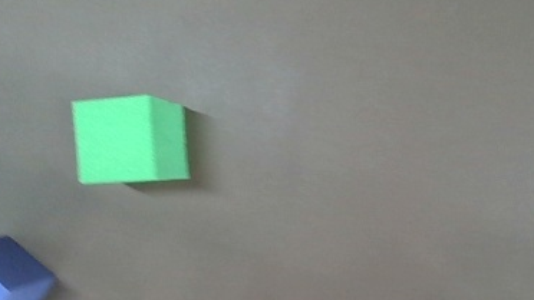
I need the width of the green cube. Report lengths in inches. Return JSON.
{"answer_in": 2.4}
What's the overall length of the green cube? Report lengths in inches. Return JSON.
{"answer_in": 3.4}
